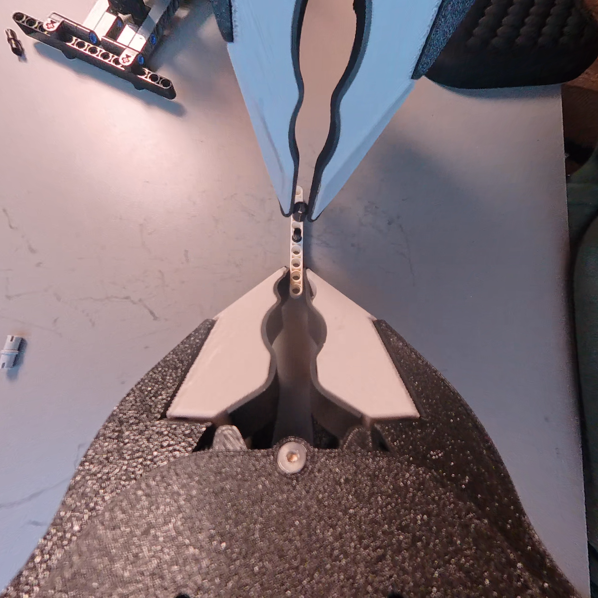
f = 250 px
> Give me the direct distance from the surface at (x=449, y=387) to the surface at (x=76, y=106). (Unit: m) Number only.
0.253
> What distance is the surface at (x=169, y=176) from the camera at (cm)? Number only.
15.8
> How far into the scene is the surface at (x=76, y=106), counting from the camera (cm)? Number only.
16.0
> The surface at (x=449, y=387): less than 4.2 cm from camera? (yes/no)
No
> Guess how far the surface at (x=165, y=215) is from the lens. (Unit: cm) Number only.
15.3
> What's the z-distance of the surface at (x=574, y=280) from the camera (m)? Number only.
0.173
